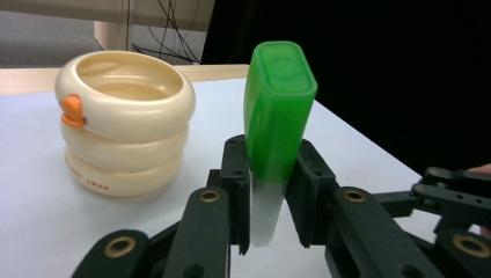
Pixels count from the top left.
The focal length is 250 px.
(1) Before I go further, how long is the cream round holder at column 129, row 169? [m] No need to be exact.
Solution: 0.13m
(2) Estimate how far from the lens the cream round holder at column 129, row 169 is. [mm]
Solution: 202mm
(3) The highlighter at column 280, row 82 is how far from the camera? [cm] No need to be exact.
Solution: 7cm
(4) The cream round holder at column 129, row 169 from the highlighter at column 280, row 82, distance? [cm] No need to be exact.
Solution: 17cm
